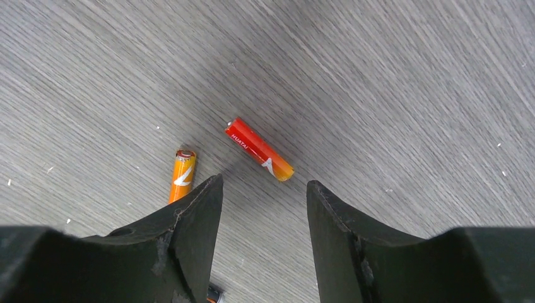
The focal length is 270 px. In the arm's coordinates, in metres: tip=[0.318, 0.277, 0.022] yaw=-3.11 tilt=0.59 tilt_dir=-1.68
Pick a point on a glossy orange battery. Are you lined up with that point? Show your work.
Glossy orange battery: at (238, 130)
Spot straight below the gripper: (262, 177)
Gap right in the image ≈ -0.012 m
Gap up in the image ≈ 0.030 m
Image right, in the arm's axes = (cos(yaw), sin(yaw)) = (cos(-3.11), sin(-3.11)) = (-1.000, -0.032)
Image up, in the arm's axes = (-sin(yaw), cos(yaw)) = (0.032, -1.000)
Move = gap right × image right + gap up × image up = -0.012 × (-1.000, -0.032) + 0.030 × (0.032, -1.000) = (0.013, -0.030) m
New position = tip + move = (0.318, 0.277) + (0.013, -0.030) = (0.331, 0.247) m
Distance to move = √(0.013² + (-0.030)²) = 0.033 m
Lined up (within 0.02 m)? 0.033 ≥ 0.02, so no
